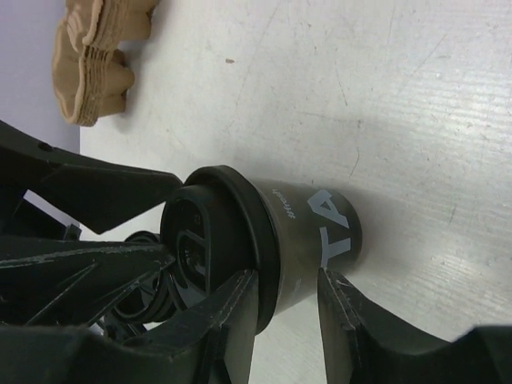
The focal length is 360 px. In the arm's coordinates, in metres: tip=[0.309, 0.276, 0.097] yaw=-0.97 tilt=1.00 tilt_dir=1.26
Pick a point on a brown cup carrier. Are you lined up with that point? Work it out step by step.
Brown cup carrier: at (92, 79)
Where the gripper would land if lowered vertically: (284, 261)
Error right in the image ≈ -0.330 m
Error up in the image ≈ 0.133 m
Image right, in the arm's axes = (cos(yaw), sin(yaw)) = (cos(-0.97), sin(-0.97)) = (0.565, -0.825)
Image up, in the arm's axes = (-sin(yaw), cos(yaw)) = (0.825, 0.565)
Move = error right · image right + error up · image up = -0.330 · (0.565, -0.825) + 0.133 · (0.825, 0.565) = (-0.077, 0.347) m
Goal = tip + move = (0.309, 0.276) + (-0.077, 0.347) = (0.232, 0.623) m
Distance to move = √((-0.077)² + 0.347²) = 0.355 m
Lined up (within 0.02 m)? 0.355 ≥ 0.02, so no
